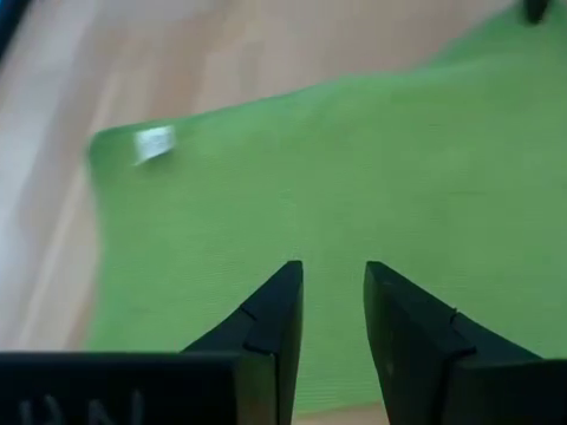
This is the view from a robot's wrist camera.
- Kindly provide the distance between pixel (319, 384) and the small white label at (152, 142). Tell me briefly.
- Measured point to point, pixel (319, 384) and the small white label at (152, 142) are 20.2 cm apart.
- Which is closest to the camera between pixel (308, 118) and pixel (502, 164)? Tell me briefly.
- The nearer to the camera, of pixel (308, 118) and pixel (502, 164), is pixel (502, 164).
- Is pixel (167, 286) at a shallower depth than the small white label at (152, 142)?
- yes
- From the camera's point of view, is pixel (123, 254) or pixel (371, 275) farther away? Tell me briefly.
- Comparing pixel (371, 275) with pixel (123, 254), the object at greater depth is pixel (123, 254).
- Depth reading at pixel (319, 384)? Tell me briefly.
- Looking through the camera, pixel (319, 384) is about 17.8 cm away.
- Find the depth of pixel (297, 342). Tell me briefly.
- The distance between the lens and pixel (297, 342) is 8.6 cm.
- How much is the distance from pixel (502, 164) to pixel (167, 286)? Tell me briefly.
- distance from pixel (502, 164) to pixel (167, 286) is roughly 19.8 cm
